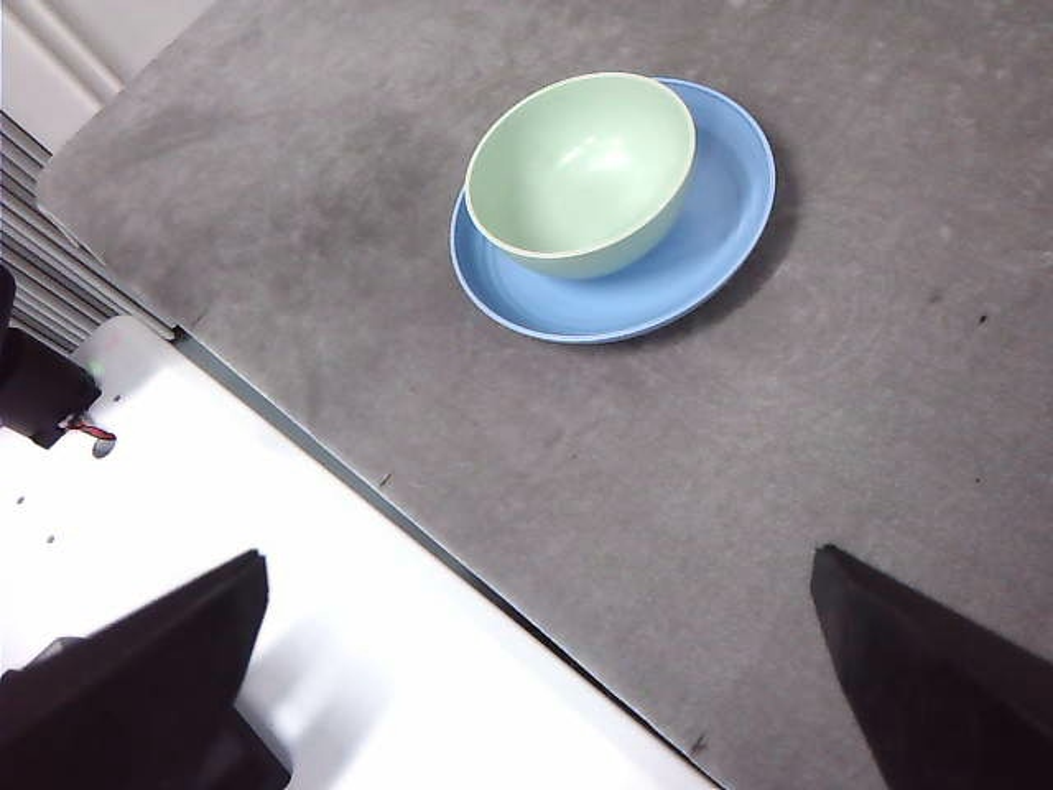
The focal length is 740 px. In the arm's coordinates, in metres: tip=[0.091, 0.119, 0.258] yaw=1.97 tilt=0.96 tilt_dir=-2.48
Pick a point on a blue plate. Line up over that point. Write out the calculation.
Blue plate: at (724, 214)
Where the gripper would land: (735, 742)
Gap right in the picture ~ 0.032 m
Gap up in the picture ~ 0.279 m
Picture right, in the arm's axes = (cos(yaw), sin(yaw)) = (cos(1.97), sin(1.97)) = (-0.389, 0.921)
Picture up, in the arm's axes = (-sin(yaw), cos(yaw)) = (-0.921, -0.389)
Move = gap right * picture right + gap up * picture up = 0.032 * (-0.389, 0.921) + 0.279 * (-0.921, -0.389) = (-0.269, -0.079) m
New position = tip + move = (0.091, 0.119) + (-0.269, -0.079) = (-0.178, 0.040) m
Length of the move = sqrt((-0.269)**2 + (-0.079)**2) = 0.280 m
Lined up to begin with (within 0.02 m)? 0.280 >= 0.02, so no
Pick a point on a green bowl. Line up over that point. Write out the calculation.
Green bowl: at (579, 170)
Where the gripper would land: (735, 742)
Gap right in the picture ~ -0.052 m
Gap up in the picture ~ 0.332 m
Picture right, in the arm's axes = (cos(yaw), sin(yaw)) = (cos(1.97), sin(1.97)) = (-0.389, 0.921)
Picture up, in the arm's axes = (-sin(yaw), cos(yaw)) = (-0.921, -0.389)
Move = gap right * picture right + gap up * picture up = -0.052 * (-0.389, 0.921) + 0.332 * (-0.921, -0.389) = (-0.286, -0.177) m
New position = tip + move = (0.091, 0.119) + (-0.286, -0.177) = (-0.195, -0.058) m
Length of the move = sqrt((-0.286)**2 + (-0.177)**2) = 0.336 m
Lined up to begin with (within 0.02 m)? 0.336 >= 0.02, so no
